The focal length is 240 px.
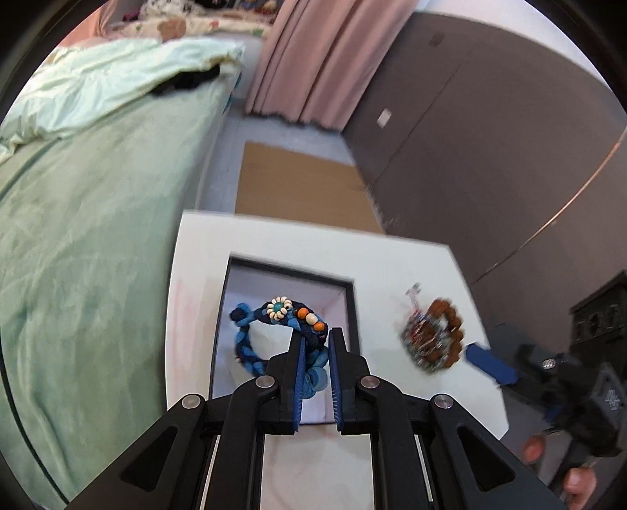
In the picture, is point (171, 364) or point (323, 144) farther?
point (323, 144)

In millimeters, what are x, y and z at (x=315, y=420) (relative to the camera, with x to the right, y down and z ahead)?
(0, 126, 178)

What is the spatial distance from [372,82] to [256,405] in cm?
176.9

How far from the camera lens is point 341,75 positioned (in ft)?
3.654

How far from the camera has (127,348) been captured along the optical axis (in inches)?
5.78

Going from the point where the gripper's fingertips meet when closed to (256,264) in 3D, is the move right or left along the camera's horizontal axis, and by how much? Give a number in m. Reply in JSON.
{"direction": "left", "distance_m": 0.044}

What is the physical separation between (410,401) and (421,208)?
96.8 centimetres

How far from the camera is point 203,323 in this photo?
18.7 cm

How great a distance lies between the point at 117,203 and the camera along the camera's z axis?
20.3cm

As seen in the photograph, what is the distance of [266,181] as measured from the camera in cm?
99.3

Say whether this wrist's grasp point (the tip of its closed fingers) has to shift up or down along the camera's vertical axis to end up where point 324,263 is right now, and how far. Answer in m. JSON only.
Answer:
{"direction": "up", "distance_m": 0.046}

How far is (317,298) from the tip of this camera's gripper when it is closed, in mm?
90

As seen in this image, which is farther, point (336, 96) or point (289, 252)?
point (336, 96)

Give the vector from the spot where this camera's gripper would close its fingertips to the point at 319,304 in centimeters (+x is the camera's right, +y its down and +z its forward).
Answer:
(0.4, -0.5, 9.8)

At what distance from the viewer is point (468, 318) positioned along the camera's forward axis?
12.99 inches

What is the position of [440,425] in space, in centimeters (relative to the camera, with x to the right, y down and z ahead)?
(3.8, 4.6, 5.5)

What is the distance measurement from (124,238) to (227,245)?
0.117 meters

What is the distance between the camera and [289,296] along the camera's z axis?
0.712 feet

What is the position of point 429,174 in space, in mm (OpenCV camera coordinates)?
(467, -403, 851)

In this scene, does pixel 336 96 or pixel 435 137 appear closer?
pixel 435 137

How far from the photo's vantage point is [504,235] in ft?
1.850

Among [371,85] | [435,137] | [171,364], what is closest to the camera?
[171,364]

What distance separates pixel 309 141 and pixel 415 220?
86.8 cm

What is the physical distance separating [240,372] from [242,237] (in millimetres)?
140

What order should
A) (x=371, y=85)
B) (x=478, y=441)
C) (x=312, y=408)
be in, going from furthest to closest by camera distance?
(x=371, y=85)
(x=312, y=408)
(x=478, y=441)

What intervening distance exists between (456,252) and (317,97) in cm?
123.3

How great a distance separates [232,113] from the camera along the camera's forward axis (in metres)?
1.247
